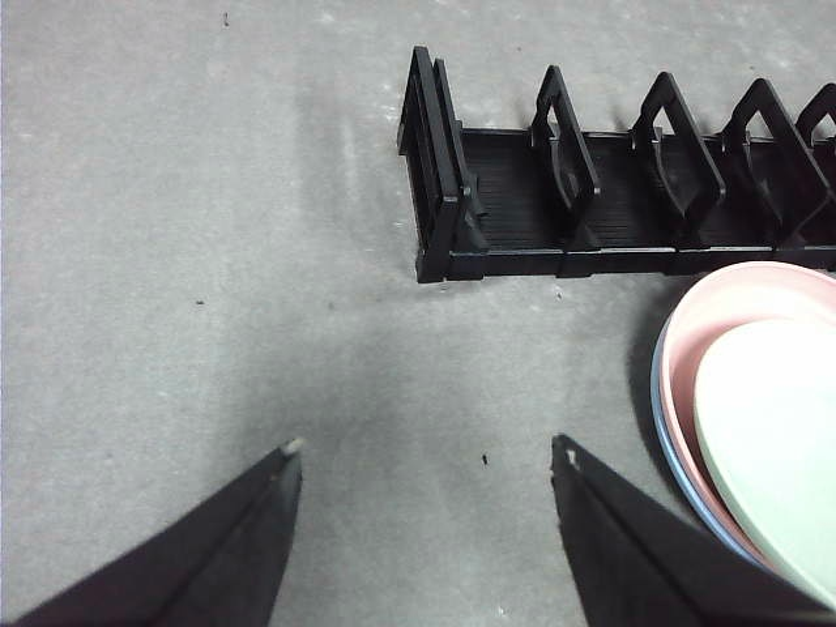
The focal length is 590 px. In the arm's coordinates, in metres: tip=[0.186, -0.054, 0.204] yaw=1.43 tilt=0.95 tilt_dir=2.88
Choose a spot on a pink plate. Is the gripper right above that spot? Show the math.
Pink plate: at (738, 294)
Going straight down, the gripper lands at: (367, 598)
Offset right in the picture: about 0.225 m
Offset up in the picture: about 0.176 m
Picture right, in the arm's axes = (cos(yaw), sin(yaw)) = (cos(1.43), sin(1.43)) = (0.140, 0.990)
Picture up, in the arm's axes = (-sin(yaw), cos(yaw)) = (-0.990, 0.140)
Move = offset right * picture right + offset up * picture up = 0.225 * (0.140, 0.990) + 0.176 * (-0.990, 0.140) = (-0.143, 0.247) m
New position = tip + move = (0.186, -0.054) + (-0.143, 0.247) = (0.043, 0.193) m
Distance to move = sqrt((-0.143)^2 + 0.247^2) = 0.285 m
Lined up (within 0.02 m)? 0.285 >= 0.02, so no
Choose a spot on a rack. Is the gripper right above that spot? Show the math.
Rack: at (550, 196)
Going straight down, the gripper lands at: (367, 598)
Offset right in the picture: about 0.112 m
Offset up in the picture: about 0.251 m
Picture right, in the arm's axes = (cos(yaw), sin(yaw)) = (cos(1.43), sin(1.43)) = (0.140, 0.990)
Picture up, in the arm's axes = (-sin(yaw), cos(yaw)) = (-0.990, 0.140)
Move = offset right * picture right + offset up * picture up = 0.112 * (0.140, 0.990) + 0.251 * (-0.990, 0.140) = (-0.233, 0.146) m
New position = tip + move = (0.186, -0.054) + (-0.233, 0.146) = (-0.047, 0.092) m
Distance to move = sqrt((-0.233)^2 + 0.146^2) = 0.275 m
Lined up (within 0.02 m)? 0.275 >= 0.02, so no
